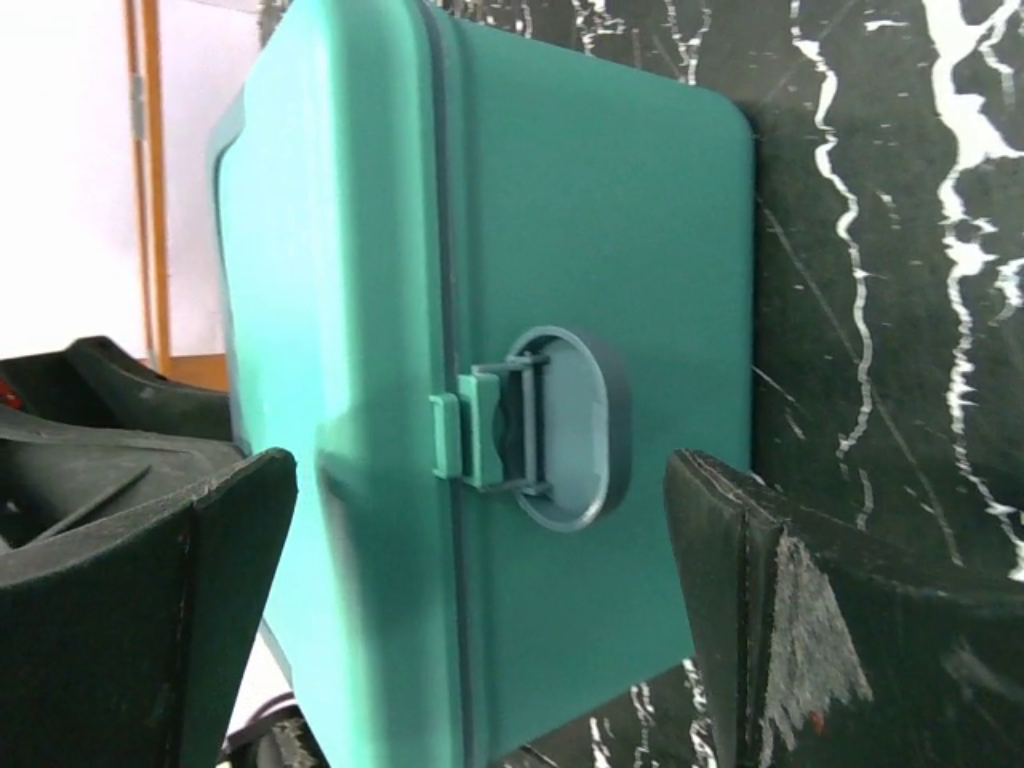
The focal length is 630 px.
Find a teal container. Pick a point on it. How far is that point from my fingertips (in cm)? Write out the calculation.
Where the fingertips would meet: at (478, 461), depth ≈ 14.9 cm
Teal container: at (488, 231), depth ≈ 15.3 cm
Ahead = object depth - fingertip depth = 15.3 - 14.9 = 0.4 cm
Right of the fingertips ≈ 0.2 cm
Down from the fingertips ≈ -5.5 cm
Straight-line distance = √(ahead² + right² + down²) = √(0.4² + 0.2² + (-5.5)²) = 5.5 cm
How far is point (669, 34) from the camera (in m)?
0.244
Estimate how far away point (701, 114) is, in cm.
19.4
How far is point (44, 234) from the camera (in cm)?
65.8
